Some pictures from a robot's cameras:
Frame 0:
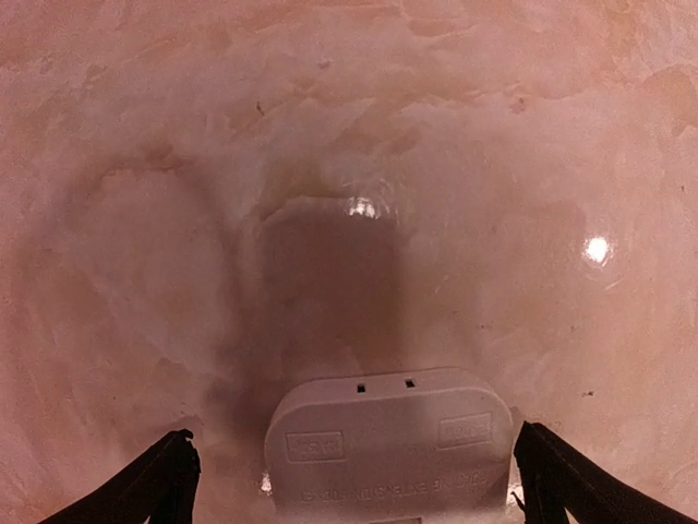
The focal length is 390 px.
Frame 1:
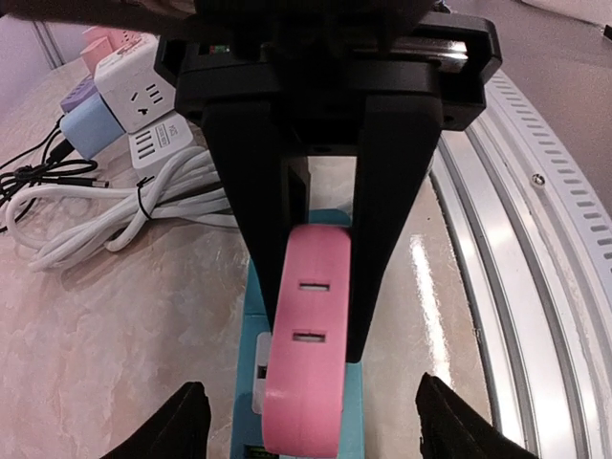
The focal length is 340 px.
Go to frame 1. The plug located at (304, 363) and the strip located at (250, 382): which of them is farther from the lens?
The strip.
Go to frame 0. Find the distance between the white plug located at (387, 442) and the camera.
That's 3.4 inches.
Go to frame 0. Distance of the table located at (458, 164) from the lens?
Roughly 4.0 inches.
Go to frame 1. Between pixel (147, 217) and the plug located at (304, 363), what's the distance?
They're about 6.5 inches apart.
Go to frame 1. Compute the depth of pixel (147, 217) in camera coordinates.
Roughly 7.7 inches from the viewpoint.
